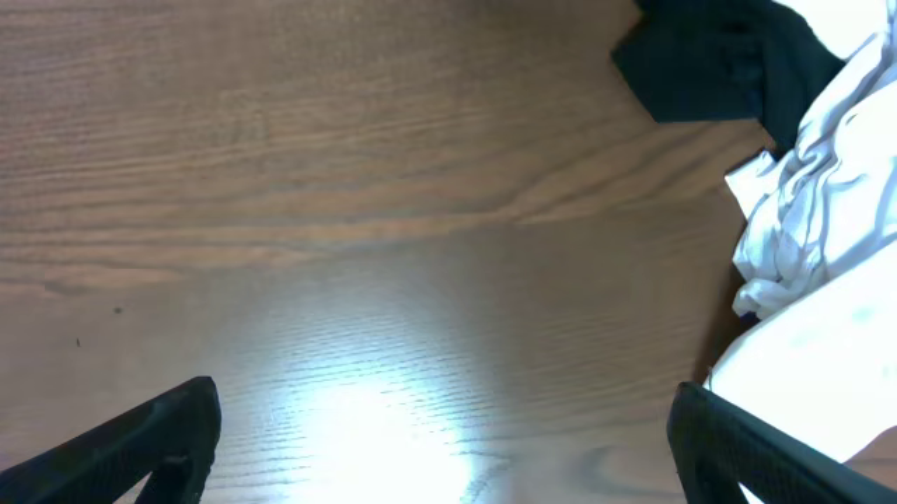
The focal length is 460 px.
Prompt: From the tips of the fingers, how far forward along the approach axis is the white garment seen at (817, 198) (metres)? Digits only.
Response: 0.213

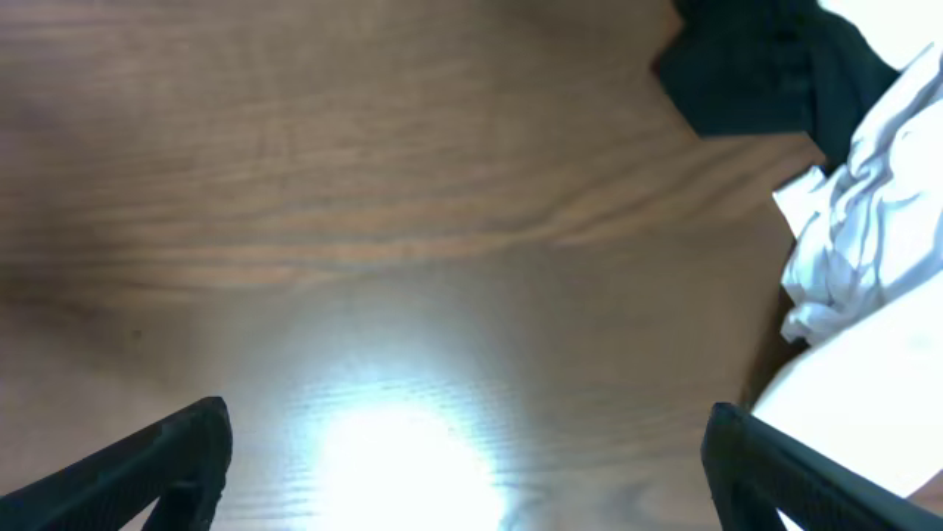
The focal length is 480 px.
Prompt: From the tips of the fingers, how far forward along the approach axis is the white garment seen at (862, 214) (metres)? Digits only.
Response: 0.214

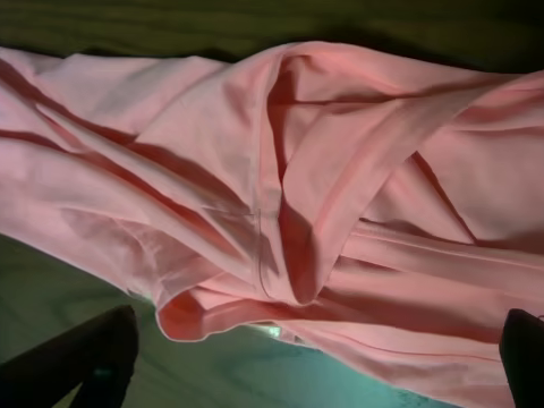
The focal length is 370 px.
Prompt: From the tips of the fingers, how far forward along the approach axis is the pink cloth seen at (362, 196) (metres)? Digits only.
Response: 0.115

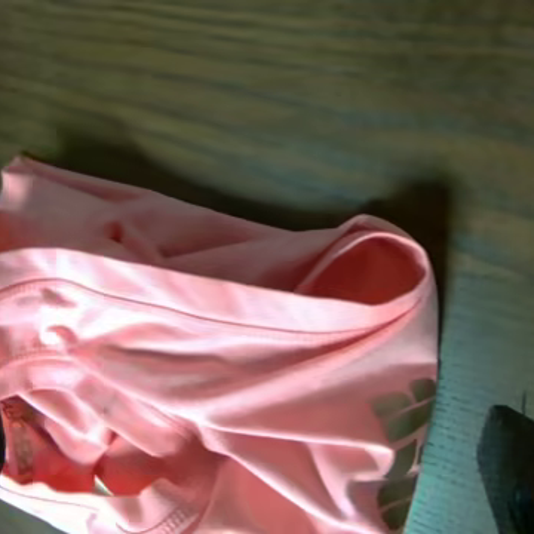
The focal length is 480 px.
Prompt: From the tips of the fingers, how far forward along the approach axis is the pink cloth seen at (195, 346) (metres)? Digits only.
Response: 0.090

